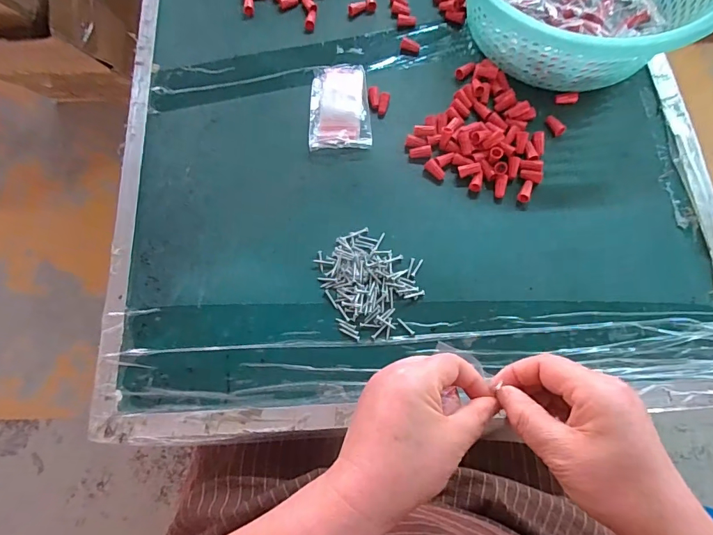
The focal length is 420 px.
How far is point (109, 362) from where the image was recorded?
1.295 ft

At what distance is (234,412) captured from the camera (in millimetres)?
374

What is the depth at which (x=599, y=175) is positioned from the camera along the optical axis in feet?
1.448

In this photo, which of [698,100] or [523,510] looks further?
[698,100]

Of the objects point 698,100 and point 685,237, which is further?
point 698,100

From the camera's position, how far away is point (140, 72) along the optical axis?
0.498 metres

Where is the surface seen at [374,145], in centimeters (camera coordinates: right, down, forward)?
(1.9, -13.0, 44.9)

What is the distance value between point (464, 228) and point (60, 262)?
52.88 inches

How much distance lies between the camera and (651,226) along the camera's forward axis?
41.3cm

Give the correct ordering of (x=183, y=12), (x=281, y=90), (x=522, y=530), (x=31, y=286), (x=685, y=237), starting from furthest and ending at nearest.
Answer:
(x=31, y=286), (x=183, y=12), (x=281, y=90), (x=685, y=237), (x=522, y=530)

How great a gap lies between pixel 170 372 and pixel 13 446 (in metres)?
1.070

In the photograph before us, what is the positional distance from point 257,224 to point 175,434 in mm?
207

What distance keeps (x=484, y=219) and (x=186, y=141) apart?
332 mm

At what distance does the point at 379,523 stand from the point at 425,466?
0.130ft

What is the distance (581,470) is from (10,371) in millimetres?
1457

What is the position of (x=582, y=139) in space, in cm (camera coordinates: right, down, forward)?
(24.4, -13.8, 45.4)

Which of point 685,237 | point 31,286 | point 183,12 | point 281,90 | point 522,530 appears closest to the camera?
point 522,530

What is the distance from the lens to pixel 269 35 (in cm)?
51.2

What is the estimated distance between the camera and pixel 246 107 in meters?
0.474

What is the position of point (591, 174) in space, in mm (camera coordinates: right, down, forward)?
(247, -98, 442)

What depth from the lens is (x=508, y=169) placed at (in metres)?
0.432

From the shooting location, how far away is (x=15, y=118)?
1.332 meters
